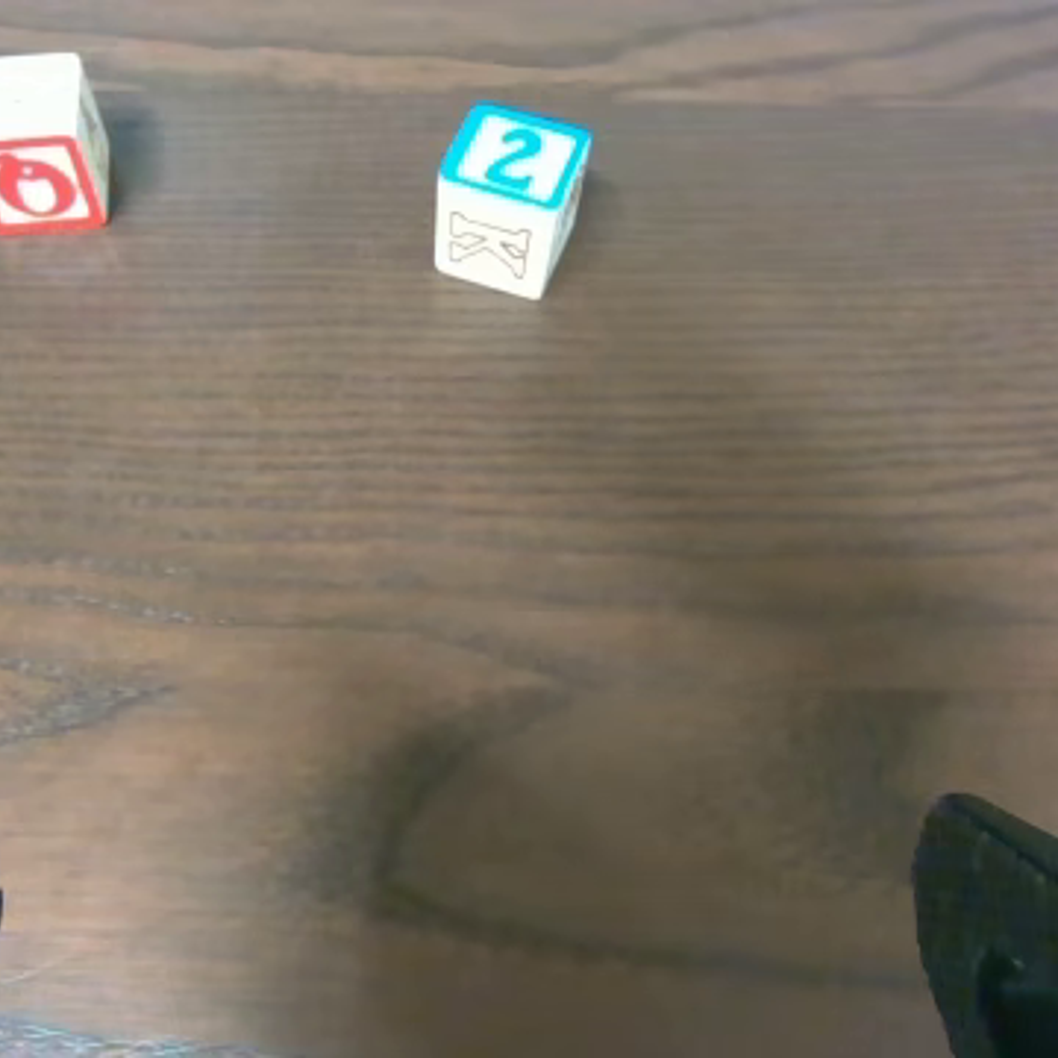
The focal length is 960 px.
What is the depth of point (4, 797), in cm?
17.8
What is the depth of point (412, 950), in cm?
16.8
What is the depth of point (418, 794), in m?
0.181
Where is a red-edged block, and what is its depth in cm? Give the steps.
Pixel: (24, 119)
Opposite edges: (24, 56), (33, 232)
Size in the image = sqrt((33 - 24)^2 + (232 - 56)^2) = 176 px
Actual size ≈ 4.2 cm
Depth = focal length * actual size / size in the image = 960 * 4.2 / 176 = 22.9 cm
